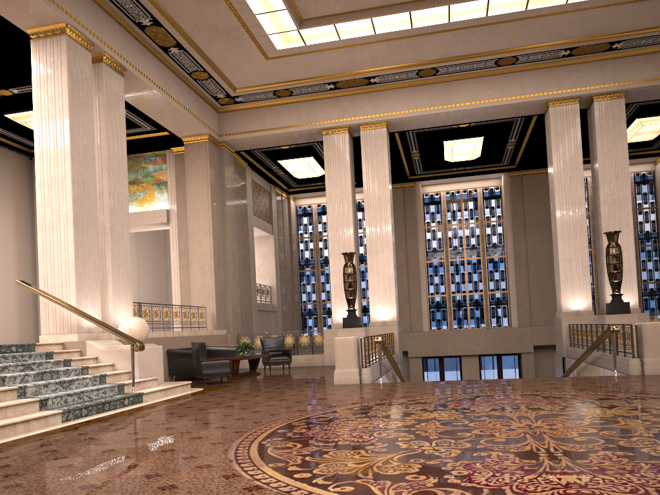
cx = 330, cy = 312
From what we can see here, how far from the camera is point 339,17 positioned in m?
11.8

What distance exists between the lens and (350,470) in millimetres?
3809

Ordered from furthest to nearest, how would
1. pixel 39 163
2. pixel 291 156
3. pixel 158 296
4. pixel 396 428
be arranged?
1. pixel 158 296
2. pixel 291 156
3. pixel 39 163
4. pixel 396 428

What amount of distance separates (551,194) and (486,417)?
416 inches

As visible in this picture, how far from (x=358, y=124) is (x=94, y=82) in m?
6.81

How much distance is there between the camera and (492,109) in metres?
14.5

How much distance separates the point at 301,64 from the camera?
44.5 feet

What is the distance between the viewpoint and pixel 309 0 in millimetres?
11198

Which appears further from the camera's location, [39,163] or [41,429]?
[39,163]

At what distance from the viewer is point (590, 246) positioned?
68.0ft

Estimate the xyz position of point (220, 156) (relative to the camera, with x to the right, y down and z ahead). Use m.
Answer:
(-3.09, -4.39, 15.95)

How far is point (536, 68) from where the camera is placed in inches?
553

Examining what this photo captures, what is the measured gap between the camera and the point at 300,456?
4.30m

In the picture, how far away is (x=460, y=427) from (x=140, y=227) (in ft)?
45.5

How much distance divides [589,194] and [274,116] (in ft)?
40.2

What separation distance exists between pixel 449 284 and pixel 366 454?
18.1 m

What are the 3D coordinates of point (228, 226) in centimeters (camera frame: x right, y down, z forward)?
(-284, -241, 1591)

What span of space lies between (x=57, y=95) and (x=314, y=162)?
32.3ft

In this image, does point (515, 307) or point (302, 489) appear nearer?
point (302, 489)

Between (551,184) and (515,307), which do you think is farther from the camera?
(515,307)

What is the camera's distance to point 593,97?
1389cm

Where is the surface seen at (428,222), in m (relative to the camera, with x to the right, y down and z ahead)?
(3.83, -3.48, 21.96)

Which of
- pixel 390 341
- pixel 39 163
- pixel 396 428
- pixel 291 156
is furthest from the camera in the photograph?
pixel 291 156
